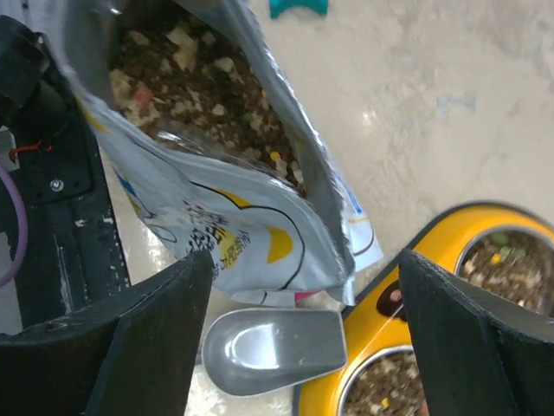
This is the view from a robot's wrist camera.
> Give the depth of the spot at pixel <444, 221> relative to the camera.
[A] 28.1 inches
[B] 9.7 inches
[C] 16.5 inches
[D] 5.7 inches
C
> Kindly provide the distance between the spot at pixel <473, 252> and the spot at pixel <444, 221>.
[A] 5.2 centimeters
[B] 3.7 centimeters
A
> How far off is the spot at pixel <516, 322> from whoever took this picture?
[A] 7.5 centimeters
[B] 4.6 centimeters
A
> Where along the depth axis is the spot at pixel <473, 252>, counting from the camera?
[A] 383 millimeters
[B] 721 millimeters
A
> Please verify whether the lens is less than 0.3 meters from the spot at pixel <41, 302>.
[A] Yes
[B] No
B
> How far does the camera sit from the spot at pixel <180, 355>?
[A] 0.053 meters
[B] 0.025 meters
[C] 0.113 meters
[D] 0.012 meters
C
